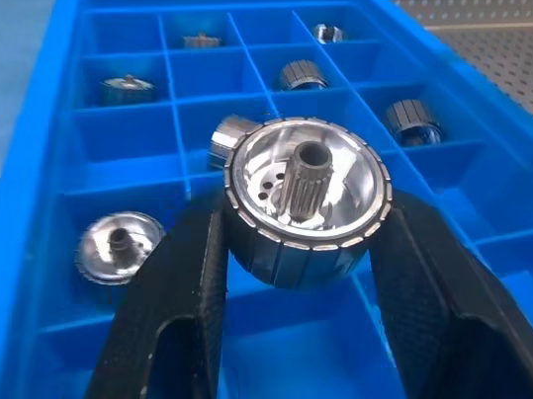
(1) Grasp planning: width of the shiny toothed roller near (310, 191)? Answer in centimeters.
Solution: Roughly 3.7 cm.
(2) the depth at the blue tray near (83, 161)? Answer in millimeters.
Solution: I'd say 207 mm.
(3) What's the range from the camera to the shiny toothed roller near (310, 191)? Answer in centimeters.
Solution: Approximately 8.4 cm.
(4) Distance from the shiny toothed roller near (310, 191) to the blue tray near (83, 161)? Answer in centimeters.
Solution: About 16.0 cm.
